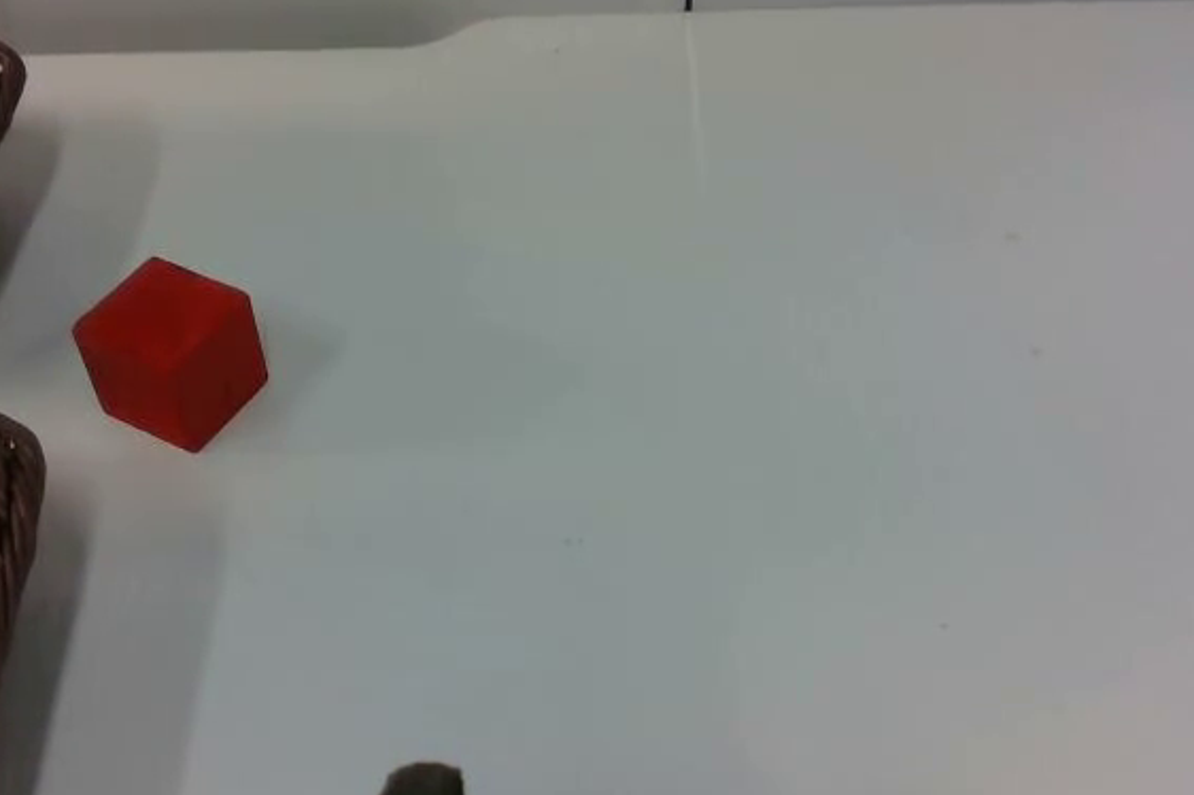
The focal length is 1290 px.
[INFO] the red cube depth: 49.6 cm
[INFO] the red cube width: 7.5 cm
